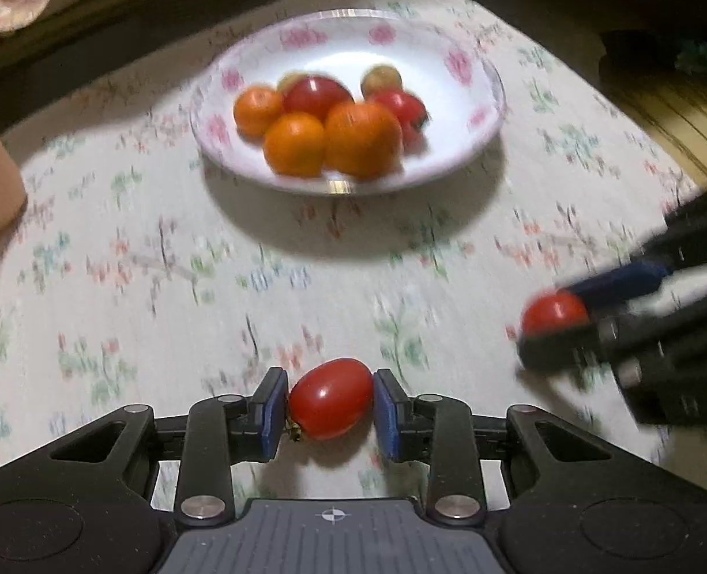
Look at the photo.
Prompt: Where in the image can you see a white plate?
Response: 474,120

Prompt: Where in the image can you see an oval red tomato?
Response: 330,400

